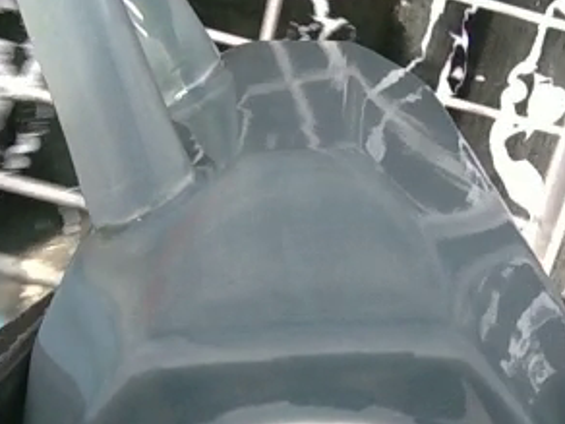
Input: Find the distance between the spot at pixel (556,28) and the spot at pixel (231,37). I need it in centimeters.
Output: About 10.1cm
Input: Given the spot at pixel (24,304) and the dark grey mug seen at (314,308), return the one closer to the camera.
Output: The dark grey mug seen at (314,308)
Input: Where along the depth axis is the spot at pixel (18,113), counting from the camera? I need it in centimeters.
Output: About 25.2cm
